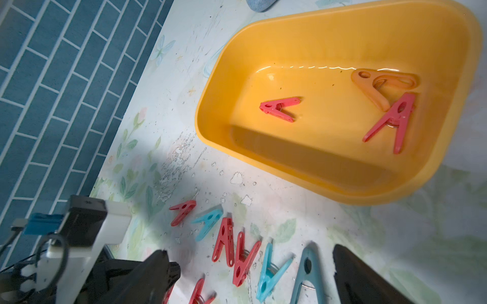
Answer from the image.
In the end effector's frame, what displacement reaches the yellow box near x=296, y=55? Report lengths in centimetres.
right: 6.9 centimetres, up: 10.0 centimetres and forward: 20.8 centimetres
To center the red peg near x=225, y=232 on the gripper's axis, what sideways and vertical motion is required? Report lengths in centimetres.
left: 2.7 centimetres and down: 9.9 centimetres
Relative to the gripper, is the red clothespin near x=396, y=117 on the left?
no
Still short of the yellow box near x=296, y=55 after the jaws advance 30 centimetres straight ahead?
no
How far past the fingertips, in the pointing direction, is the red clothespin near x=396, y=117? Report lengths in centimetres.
10.3 centimetres
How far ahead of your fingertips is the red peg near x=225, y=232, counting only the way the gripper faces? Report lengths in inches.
4.0 inches
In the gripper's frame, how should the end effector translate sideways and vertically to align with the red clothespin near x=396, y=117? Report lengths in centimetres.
right: 14.5 centimetres and up: 4.6 centimetres
